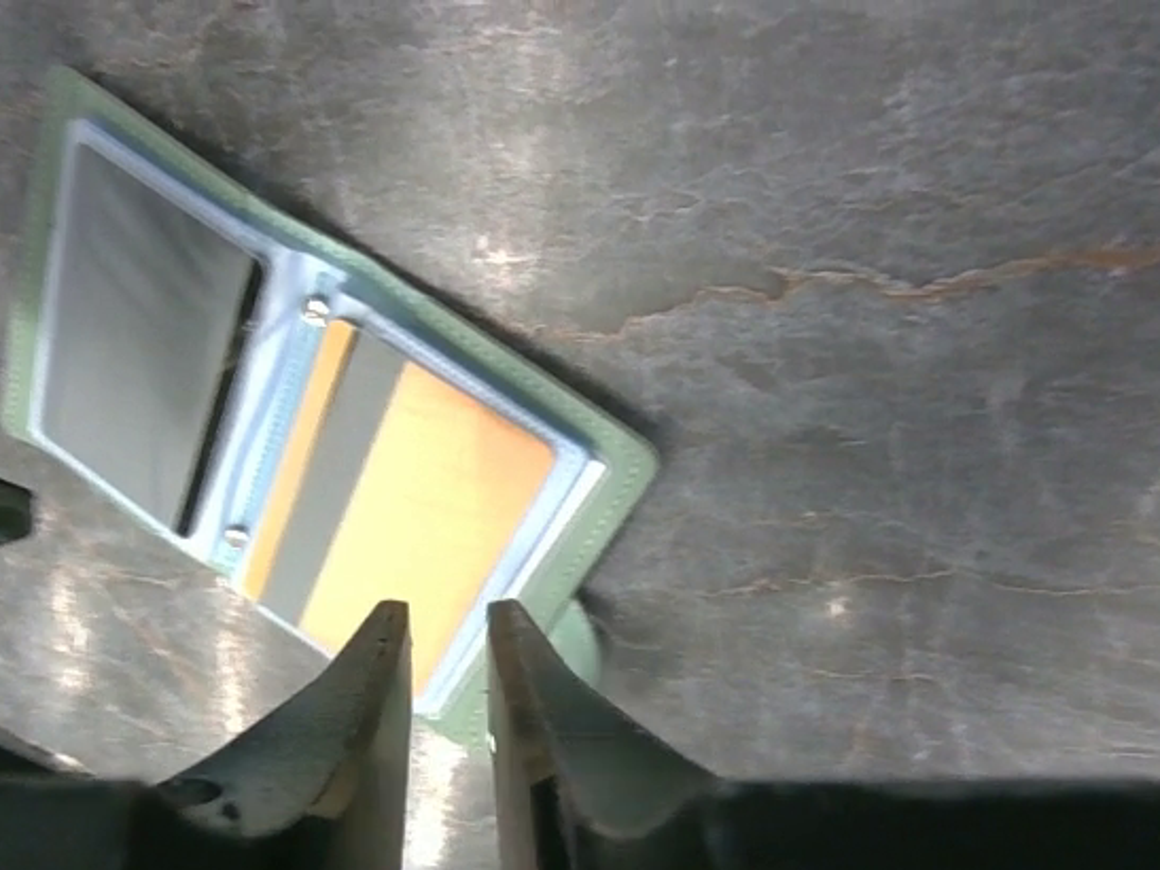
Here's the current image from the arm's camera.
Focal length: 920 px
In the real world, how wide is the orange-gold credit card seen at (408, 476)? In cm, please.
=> I'd put it at 5.5 centimetres.
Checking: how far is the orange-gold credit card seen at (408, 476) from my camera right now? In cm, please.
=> 20.1 centimetres or so.
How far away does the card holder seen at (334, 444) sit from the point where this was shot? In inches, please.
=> The card holder seen at (334, 444) sits about 8.1 inches away.
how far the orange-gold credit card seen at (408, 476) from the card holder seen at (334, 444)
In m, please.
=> Approximately 0.019 metres.
